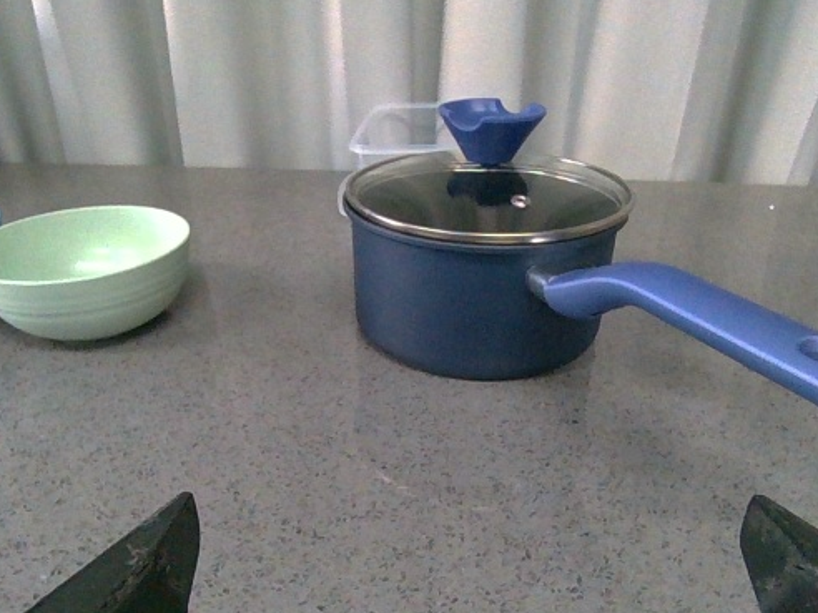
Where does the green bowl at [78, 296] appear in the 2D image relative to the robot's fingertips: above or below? Above
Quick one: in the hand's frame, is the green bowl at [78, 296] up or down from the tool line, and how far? Down: 8.6 centimeters
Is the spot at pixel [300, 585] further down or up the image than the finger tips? Down
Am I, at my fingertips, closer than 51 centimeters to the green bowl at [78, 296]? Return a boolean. True
